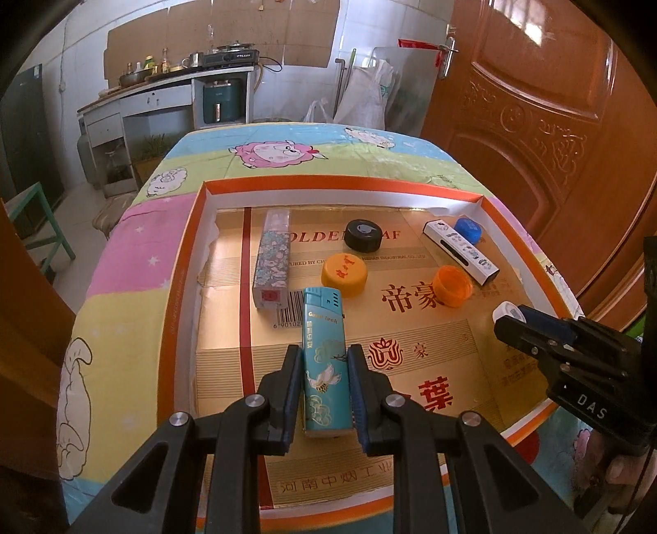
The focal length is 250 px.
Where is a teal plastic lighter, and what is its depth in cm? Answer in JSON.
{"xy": [327, 406], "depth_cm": 10.4}
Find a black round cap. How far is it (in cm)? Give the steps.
Location: (364, 236)
Edges: (345, 231), (381, 239)
Span in pixels = sqrt((381 - 345)^2 + (239 - 231)^2) = 37 px
Actual span: about 2.8 cm
Depth = focal length * actual span / span in pixels = 250 * 2.8 / 37 = 18.9 cm
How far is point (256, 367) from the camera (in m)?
0.124
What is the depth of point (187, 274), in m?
0.139
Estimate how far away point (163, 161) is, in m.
0.281
